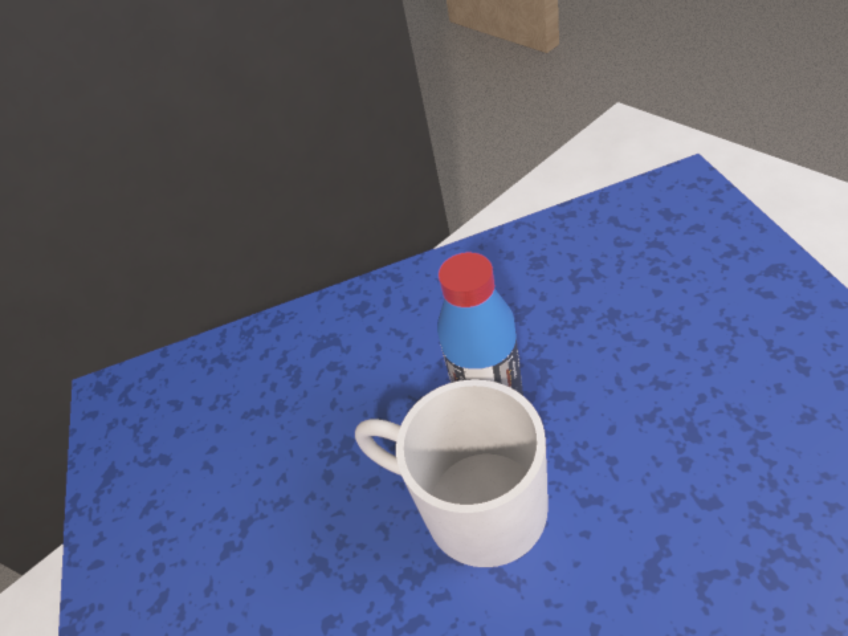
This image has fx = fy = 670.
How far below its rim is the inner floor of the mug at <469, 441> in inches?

3.2

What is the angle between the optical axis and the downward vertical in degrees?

42

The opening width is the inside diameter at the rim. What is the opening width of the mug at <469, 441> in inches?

3.0

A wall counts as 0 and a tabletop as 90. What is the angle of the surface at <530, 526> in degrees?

2

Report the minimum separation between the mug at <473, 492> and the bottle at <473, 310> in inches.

0.2

